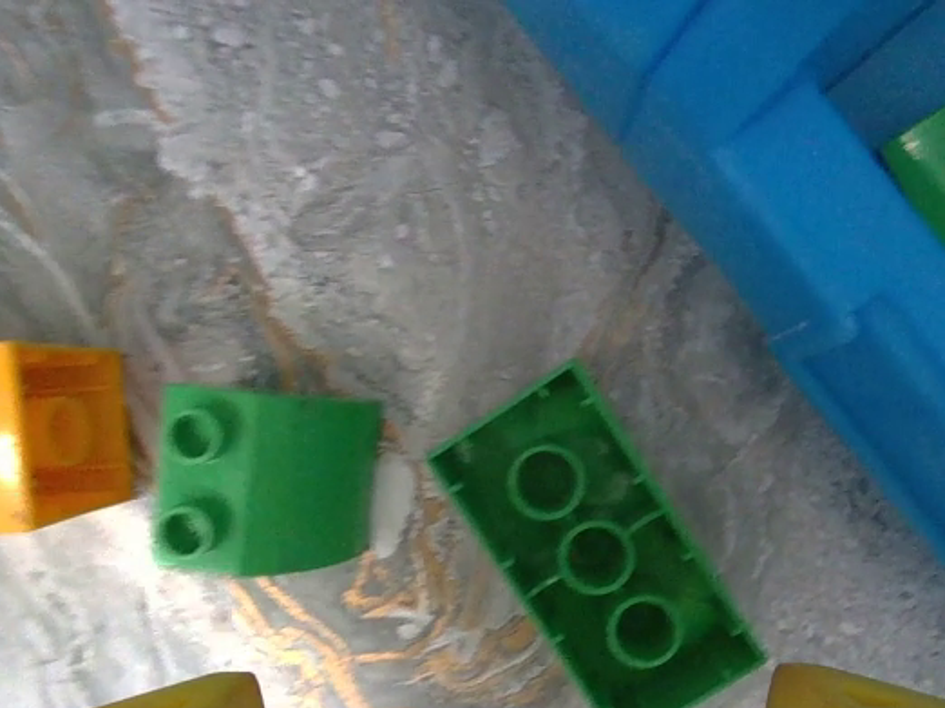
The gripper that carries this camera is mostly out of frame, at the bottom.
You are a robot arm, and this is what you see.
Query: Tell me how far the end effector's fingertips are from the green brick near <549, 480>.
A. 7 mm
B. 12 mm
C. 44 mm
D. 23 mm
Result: C
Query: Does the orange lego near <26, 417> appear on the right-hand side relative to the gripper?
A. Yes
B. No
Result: B
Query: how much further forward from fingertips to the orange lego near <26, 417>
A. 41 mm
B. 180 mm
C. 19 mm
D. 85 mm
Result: A
